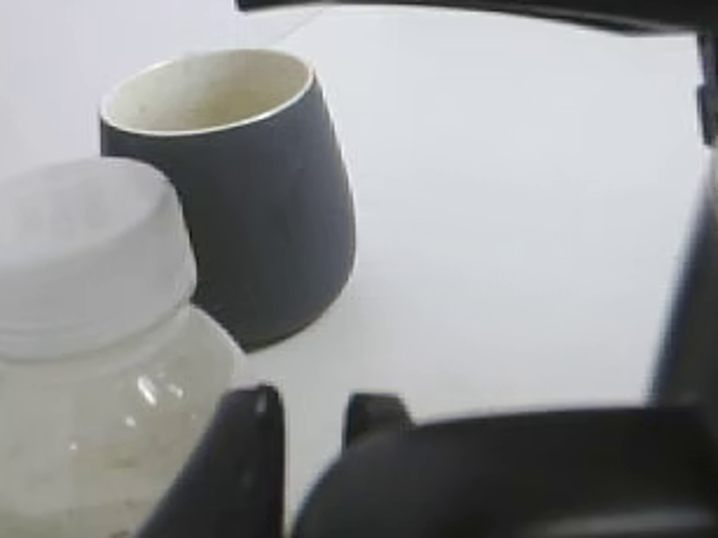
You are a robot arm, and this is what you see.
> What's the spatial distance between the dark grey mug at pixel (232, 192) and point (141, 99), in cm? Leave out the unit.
6.8
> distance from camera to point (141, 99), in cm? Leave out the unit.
41.6
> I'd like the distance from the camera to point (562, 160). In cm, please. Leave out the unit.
50.6
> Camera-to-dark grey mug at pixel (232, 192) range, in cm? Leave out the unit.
37.4
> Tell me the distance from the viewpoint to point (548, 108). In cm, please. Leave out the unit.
55.3
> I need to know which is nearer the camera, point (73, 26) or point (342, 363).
point (342, 363)
